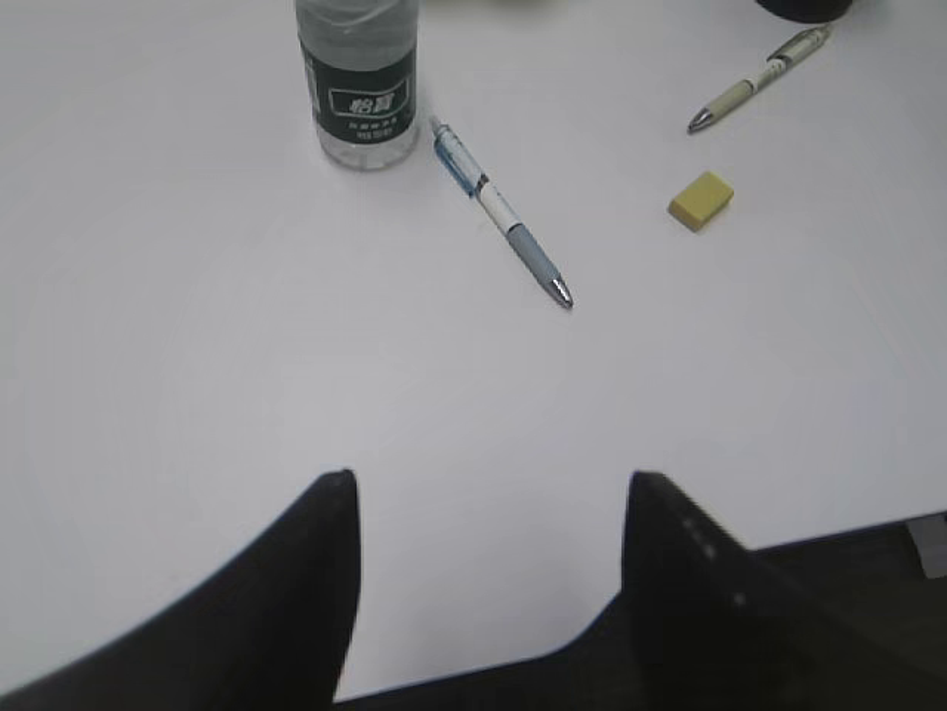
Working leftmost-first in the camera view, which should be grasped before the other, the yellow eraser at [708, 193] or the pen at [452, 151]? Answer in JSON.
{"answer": "the pen"}
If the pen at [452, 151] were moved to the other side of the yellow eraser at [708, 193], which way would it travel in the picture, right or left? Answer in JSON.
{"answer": "right"}
